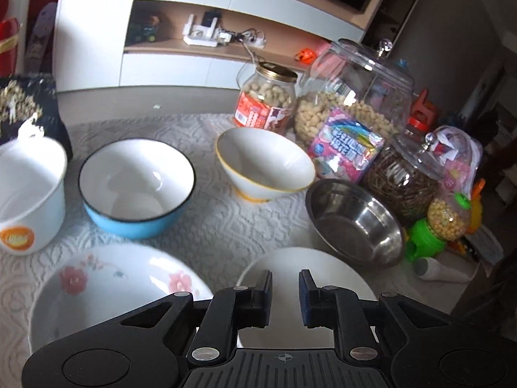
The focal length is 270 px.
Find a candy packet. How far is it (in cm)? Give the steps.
Pixel: (344, 146)
Edges: (330, 167), (360, 123)
Size in pixels = sqrt((360 - 330)^2 + (167 - 123)^2) = 53 px
Real size ≈ 10.3 cm
Distance = focal length * real size / size in pixels = 270 * 10.3 / 53 = 52.5 cm
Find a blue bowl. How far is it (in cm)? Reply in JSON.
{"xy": [136, 186], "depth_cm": 32.0}
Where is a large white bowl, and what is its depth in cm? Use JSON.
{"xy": [301, 261], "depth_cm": 29.4}
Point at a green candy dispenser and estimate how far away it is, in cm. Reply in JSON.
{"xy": [438, 225], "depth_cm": 40.5}
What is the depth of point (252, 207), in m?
0.400
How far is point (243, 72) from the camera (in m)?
1.672
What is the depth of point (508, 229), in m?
2.260
